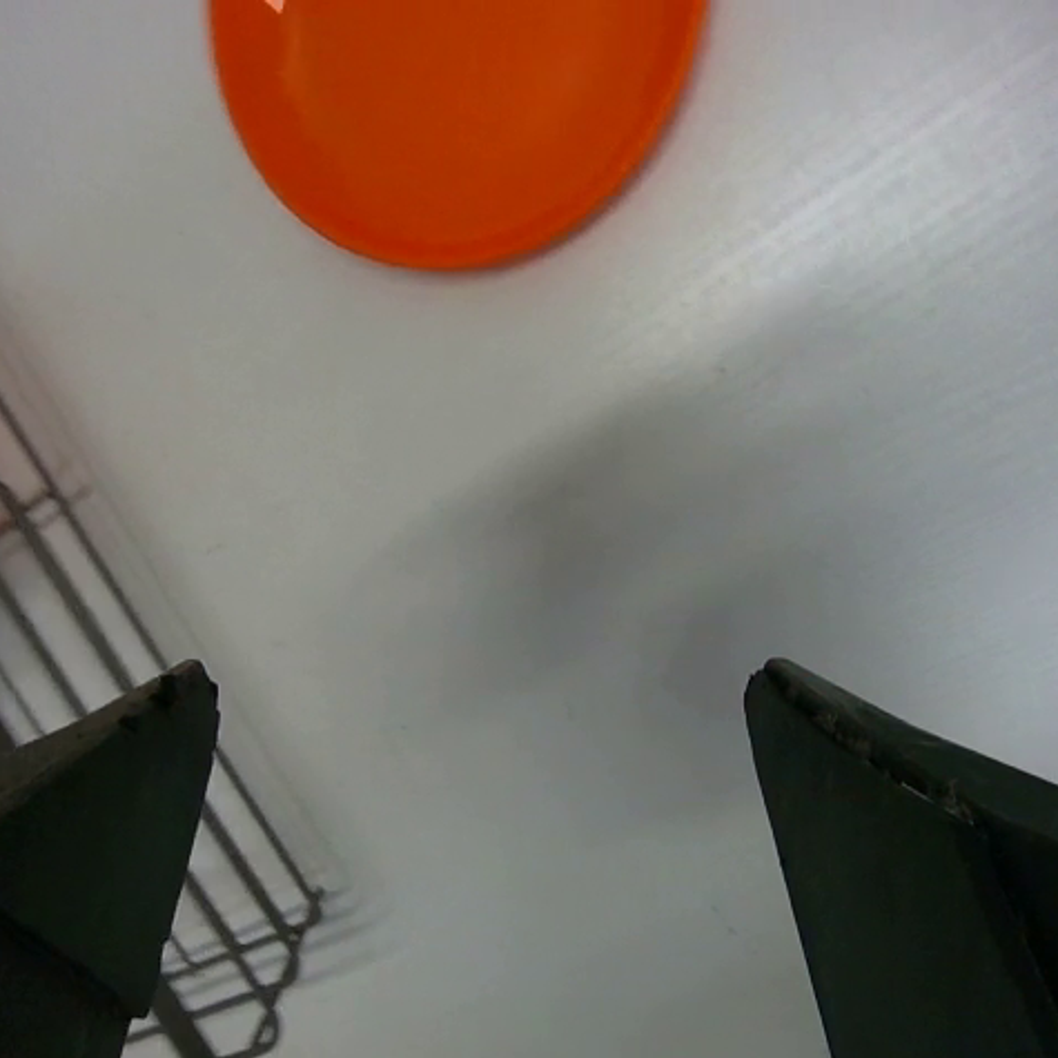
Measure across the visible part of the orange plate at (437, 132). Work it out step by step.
Physical size ≈ 12.7 cm
Edge pixels: (241, 134), (658, 134)
Size in the image = 658 - 241 = 417 px
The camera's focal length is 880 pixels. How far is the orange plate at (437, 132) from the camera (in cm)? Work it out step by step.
Distance = focal length × physical size / size in the image = 880 × 12.7 / 417 = 26.8 cm
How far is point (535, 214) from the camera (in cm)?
25.1
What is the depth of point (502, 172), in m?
0.25
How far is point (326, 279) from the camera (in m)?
0.28
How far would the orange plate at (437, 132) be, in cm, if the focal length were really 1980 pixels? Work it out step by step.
Distance = focal length × physical size / size in the image = 1980 × 12.7 / 417 = 60.3 cm
